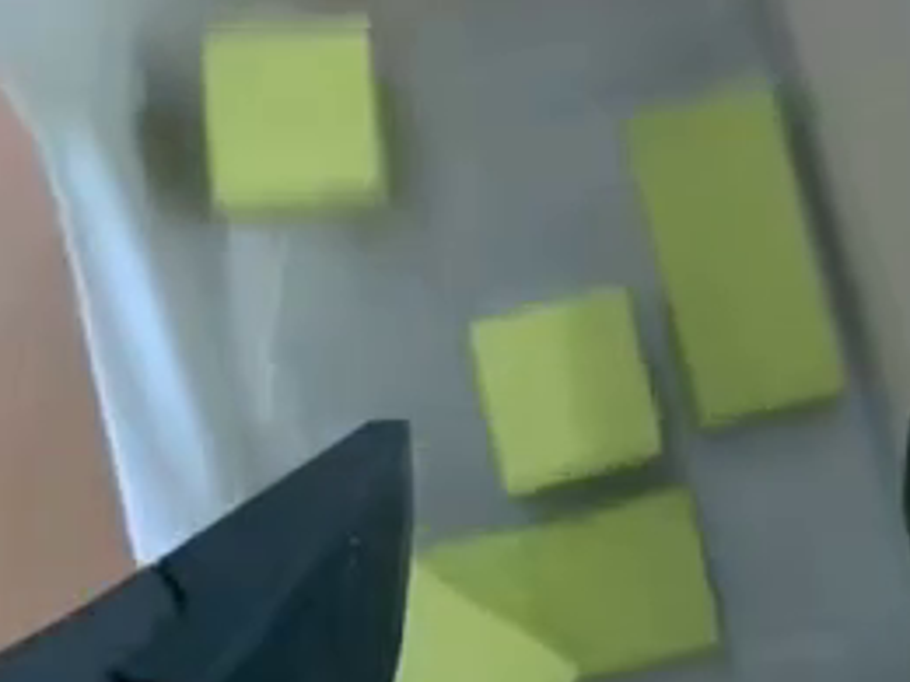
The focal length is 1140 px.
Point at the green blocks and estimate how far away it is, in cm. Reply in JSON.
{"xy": [561, 393], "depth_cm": 20.6}
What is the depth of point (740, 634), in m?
0.224
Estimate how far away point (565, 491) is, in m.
0.220
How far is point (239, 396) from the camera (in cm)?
22.6
